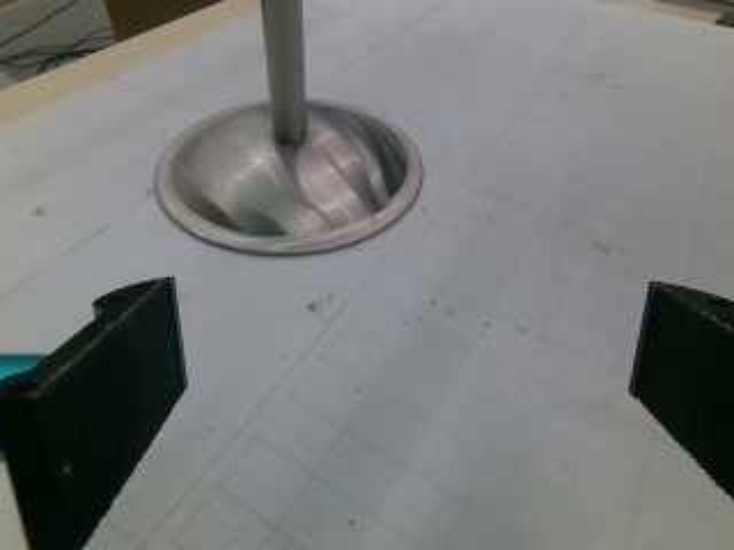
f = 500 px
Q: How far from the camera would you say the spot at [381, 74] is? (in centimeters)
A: 38.7 cm
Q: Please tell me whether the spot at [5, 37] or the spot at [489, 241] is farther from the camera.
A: The spot at [5, 37]
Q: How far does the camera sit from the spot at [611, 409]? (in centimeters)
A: 19.1 cm
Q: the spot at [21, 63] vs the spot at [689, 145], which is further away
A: The spot at [21, 63]
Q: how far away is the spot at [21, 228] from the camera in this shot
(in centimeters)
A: 24.3 cm
